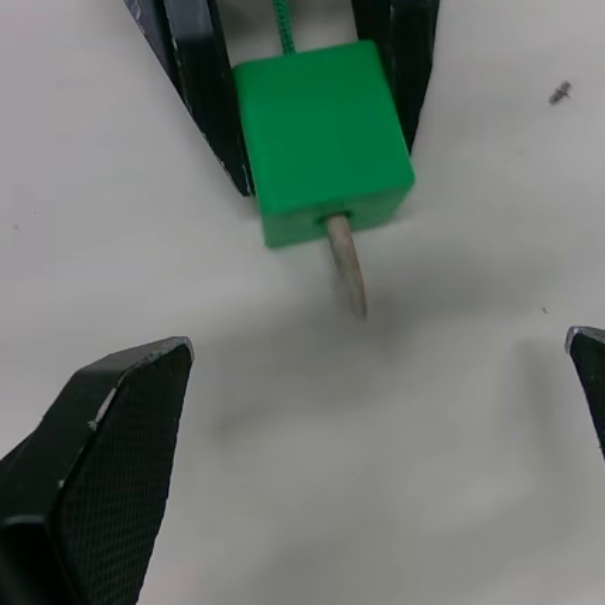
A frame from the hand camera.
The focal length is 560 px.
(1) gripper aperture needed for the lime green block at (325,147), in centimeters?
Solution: 2.8 cm.
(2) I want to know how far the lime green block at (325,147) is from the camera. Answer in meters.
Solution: 0.102 m.
